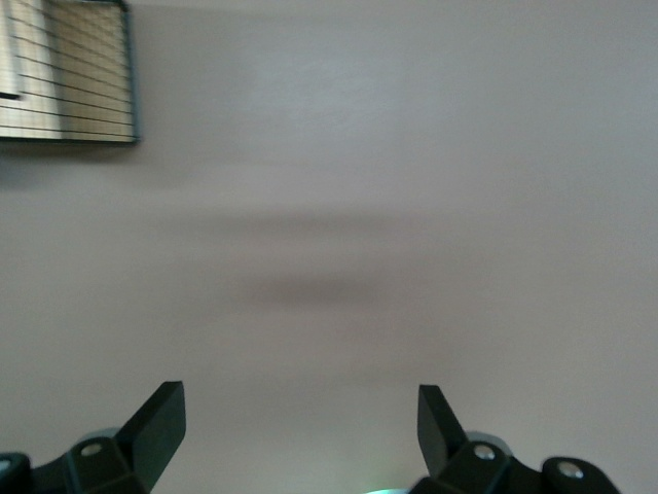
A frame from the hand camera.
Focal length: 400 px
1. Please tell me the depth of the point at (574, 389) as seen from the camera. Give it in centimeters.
Close to 59.2 cm.
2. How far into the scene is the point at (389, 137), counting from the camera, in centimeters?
Maybe 50.0 cm.
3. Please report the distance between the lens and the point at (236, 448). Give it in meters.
The camera is 0.606 m from the point at (236, 448).
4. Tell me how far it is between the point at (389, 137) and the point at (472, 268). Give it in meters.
The distance is about 0.210 m.
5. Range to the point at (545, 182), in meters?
It's about 0.517 m away.
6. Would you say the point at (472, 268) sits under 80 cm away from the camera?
Yes
